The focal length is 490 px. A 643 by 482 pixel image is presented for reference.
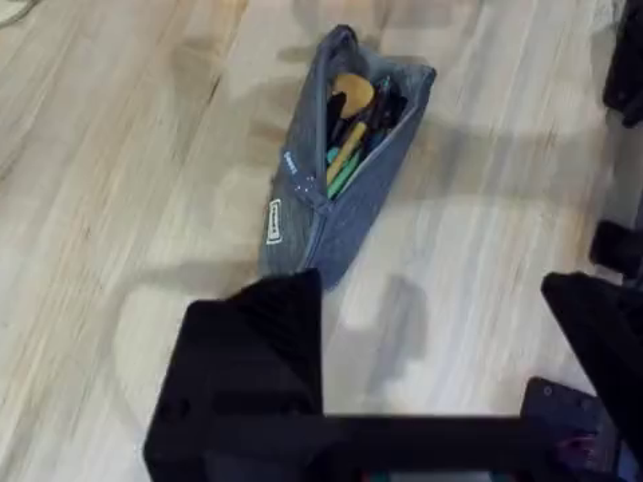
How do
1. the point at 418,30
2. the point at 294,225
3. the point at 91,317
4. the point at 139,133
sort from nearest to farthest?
the point at 294,225
the point at 91,317
the point at 139,133
the point at 418,30

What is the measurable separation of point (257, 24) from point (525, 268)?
358 millimetres

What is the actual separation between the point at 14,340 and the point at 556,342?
497 mm

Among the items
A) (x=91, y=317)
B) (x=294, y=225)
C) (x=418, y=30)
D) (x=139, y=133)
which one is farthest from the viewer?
(x=418, y=30)

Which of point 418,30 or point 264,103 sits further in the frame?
point 418,30

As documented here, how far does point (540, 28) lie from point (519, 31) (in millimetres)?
25

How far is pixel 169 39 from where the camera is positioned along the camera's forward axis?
469mm

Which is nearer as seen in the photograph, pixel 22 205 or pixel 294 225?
pixel 294 225

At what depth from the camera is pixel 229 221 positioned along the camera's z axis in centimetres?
45.3

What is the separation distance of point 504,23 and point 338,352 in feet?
1.264

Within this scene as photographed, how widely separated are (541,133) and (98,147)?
0.438 metres

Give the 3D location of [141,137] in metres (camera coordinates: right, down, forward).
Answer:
(-0.167, -0.096, 0.453)

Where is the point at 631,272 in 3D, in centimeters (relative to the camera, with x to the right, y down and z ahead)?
(30.9, 3.1, 48.5)

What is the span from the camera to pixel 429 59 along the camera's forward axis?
502mm

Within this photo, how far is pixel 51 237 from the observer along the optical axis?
431 millimetres

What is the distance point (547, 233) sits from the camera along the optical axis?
1.618ft

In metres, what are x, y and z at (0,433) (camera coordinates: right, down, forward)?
(-0.267, 0.160, 0.404)

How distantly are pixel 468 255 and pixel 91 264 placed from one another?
351 millimetres

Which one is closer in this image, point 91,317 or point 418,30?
point 91,317

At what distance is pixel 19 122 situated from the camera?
1.446 ft

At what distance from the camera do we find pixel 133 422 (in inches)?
16.48

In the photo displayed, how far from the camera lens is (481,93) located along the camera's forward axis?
50.5 cm

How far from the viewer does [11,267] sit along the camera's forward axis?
42.3cm
